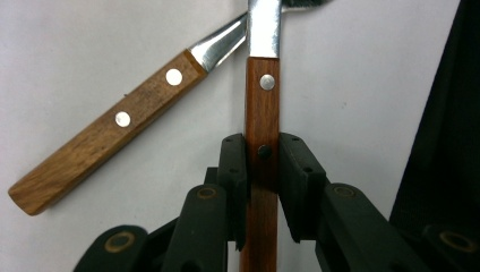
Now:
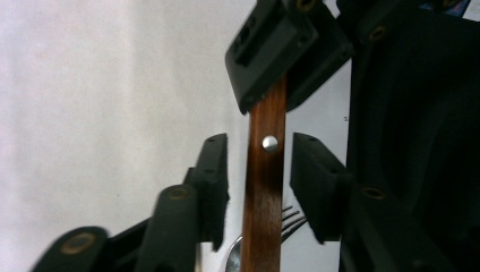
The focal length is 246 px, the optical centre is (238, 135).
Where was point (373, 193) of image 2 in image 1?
on the gripper
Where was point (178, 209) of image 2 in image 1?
on the gripper
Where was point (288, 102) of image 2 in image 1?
moved
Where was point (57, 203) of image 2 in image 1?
out of view
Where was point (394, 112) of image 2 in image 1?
out of view
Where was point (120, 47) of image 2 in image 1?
out of view
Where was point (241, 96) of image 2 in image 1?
moved
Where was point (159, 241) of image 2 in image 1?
on the gripper
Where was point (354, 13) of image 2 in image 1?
moved
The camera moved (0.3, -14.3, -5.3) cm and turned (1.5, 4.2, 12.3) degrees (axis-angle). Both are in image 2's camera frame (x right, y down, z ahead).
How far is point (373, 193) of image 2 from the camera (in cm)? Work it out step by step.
Match in image 1: it moves with the camera, so can't triangulate
Depth by eye ≈ 7.0 cm
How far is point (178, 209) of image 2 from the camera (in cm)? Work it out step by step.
Match in image 1: it moves with the camera, so can't triangulate
Depth by eye ≈ 6.3 cm
